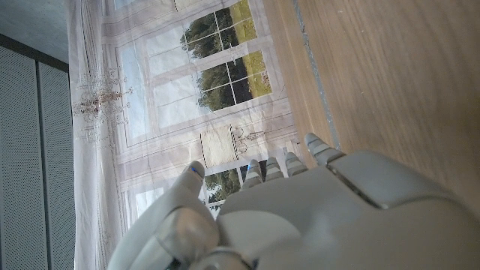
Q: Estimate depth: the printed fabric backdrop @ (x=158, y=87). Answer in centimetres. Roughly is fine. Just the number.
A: 62
